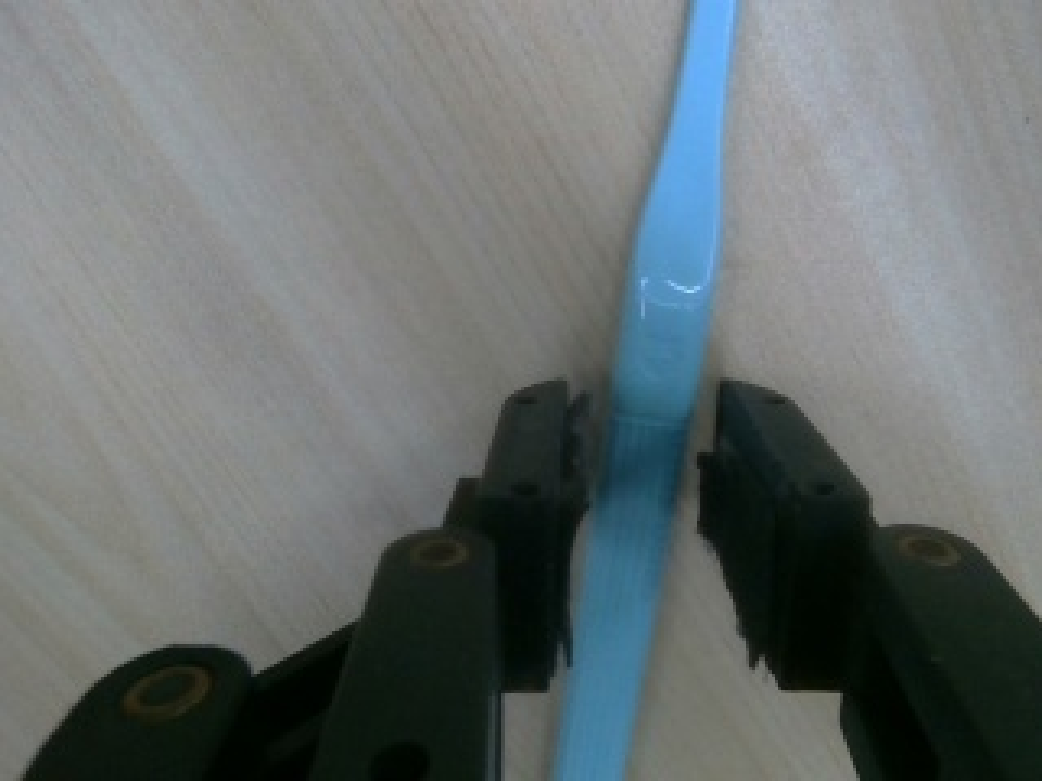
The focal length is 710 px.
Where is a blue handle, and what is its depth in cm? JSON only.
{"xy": [678, 196], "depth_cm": 9.8}
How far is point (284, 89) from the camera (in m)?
0.095
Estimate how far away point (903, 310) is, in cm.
10.4
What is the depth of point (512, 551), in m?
0.072
